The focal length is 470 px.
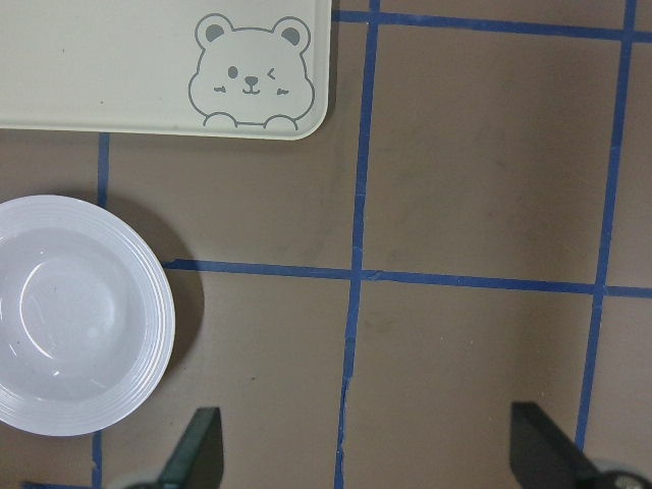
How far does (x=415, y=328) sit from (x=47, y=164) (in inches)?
15.09

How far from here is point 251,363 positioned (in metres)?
0.46

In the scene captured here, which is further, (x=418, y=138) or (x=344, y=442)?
(x=344, y=442)

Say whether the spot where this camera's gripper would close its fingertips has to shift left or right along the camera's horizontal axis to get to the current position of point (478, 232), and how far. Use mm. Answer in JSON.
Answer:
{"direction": "right", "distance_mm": 129}

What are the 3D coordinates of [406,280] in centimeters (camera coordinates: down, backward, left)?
(3.8, -45.5, -7.2)

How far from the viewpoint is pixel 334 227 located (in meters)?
0.45

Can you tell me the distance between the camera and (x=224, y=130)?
43.9 cm

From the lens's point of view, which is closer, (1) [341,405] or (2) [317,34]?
(2) [317,34]

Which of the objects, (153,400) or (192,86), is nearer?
(192,86)

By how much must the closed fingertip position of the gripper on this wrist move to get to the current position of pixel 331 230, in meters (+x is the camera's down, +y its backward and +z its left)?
(-0.070, -0.290, 0.011)

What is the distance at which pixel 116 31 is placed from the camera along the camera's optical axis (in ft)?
1.41

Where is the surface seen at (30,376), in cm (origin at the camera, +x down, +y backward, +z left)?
(12.9, -44.7, 28.8)

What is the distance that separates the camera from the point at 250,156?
1.450 ft

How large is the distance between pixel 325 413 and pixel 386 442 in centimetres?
6.9

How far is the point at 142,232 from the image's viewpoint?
1.474 feet

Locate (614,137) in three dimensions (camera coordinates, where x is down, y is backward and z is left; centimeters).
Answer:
(-9.8, -44.2, -26.6)

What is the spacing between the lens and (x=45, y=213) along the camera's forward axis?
1.372ft

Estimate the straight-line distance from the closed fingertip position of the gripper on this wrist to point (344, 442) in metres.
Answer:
0.34

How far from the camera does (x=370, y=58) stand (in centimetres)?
43.4

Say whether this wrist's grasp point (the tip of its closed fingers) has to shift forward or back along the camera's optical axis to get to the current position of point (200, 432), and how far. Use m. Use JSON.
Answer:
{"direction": "back", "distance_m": 0.031}

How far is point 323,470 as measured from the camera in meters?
0.47

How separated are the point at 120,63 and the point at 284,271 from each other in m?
0.24

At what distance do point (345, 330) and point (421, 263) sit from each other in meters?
0.10

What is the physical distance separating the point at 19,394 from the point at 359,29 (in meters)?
0.47

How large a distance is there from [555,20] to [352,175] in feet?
0.77
